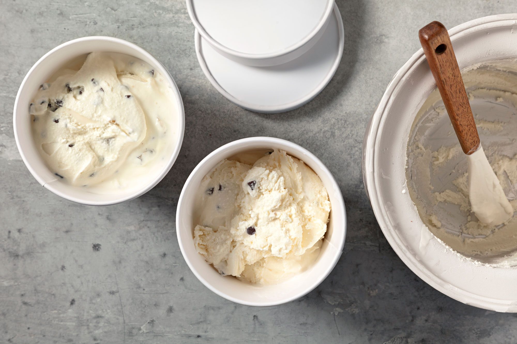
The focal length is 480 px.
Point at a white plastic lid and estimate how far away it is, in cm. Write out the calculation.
Pixel: (278, 77)
Edge pixels: (212, 84), (339, 60)
Span in the image = sqrt((339 - 212)^2 + (84 - 60)^2) = 129 px
Physical span: about 8.7 cm
Depth = focal length * physical span / span in the image = 480 * 8.7 / 129 = 32.4 cm
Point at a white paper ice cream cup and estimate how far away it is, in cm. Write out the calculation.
Pixel: (25, 118)
Edge pixels: (79, 39), (85, 203)
Span in the image = sqrt((85 - 79)^2 + (203 - 39)^2) = 164 px
Physical span: about 10.2 cm
Depth = focal length * physical span / span in the image = 480 * 10.2 / 164 = 29.9 cm
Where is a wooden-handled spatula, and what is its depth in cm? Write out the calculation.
Pixel: (464, 126)
Edge pixels: (429, 24), (497, 224)
Span in the image = sqrt((497 - 429)^2 + (224 - 24)^2) = 211 px
Physical span: about 12.2 cm
Depth = focal length * physical span / span in the image = 480 * 12.2 / 211 = 27.8 cm
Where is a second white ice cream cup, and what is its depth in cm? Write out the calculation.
Pixel: (247, 288)
Edge pixels: (180, 197), (337, 261)
Span in the image = sqrt((337 - 180)^2 + (261 - 197)^2) = 170 px
Physical span: about 10.2 cm
Depth = focal length * physical span / span in the image = 480 * 10.2 / 170 = 28.8 cm
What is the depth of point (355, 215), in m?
0.335
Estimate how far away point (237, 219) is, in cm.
30.4
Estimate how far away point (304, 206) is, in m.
0.300
